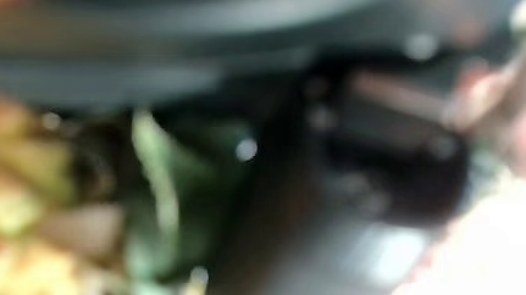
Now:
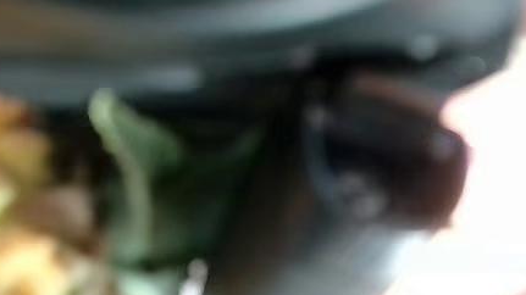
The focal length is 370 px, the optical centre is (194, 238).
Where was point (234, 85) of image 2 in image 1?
on the gripper
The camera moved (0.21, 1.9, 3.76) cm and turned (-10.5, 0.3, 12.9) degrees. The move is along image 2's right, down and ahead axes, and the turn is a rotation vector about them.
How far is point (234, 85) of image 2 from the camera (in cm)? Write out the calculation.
In image 1: it moves with the camera, so can't triangulate
Estimated depth ≈ 5.7 cm
